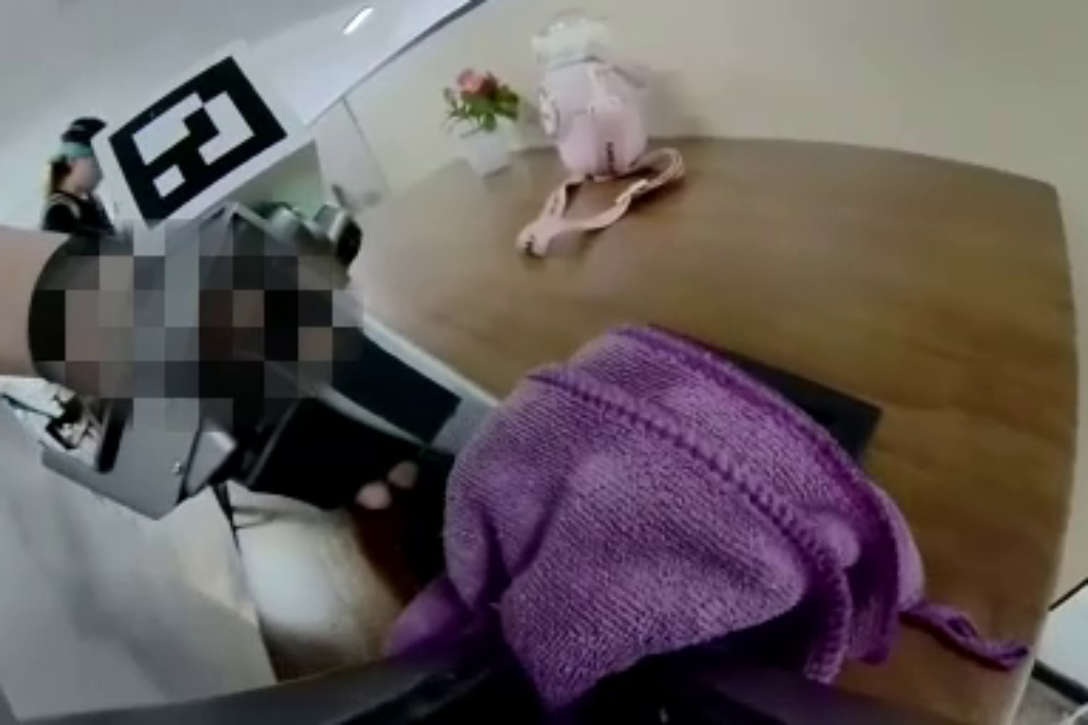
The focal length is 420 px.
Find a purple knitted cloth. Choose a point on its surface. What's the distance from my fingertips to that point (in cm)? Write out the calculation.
Where the fingertips would meet: at (542, 622), depth ≈ 10.7 cm
Purple knitted cloth: at (643, 501), depth ≈ 8.7 cm
Forward = object depth - fingertip depth = 8.7 - 10.7 = -2.0 cm
Right of the fingertips ≈ 2.3 cm
Down from the fingertips ≈ -3.6 cm
Distance = sqrt(forward^2 + right^2 + down^2) = sqrt((-2.0)^2 + 2.3^2 + (-3.6)^2) = 4.7 cm
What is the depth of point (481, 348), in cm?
26.6
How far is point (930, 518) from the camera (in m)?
0.119
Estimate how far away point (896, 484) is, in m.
0.131
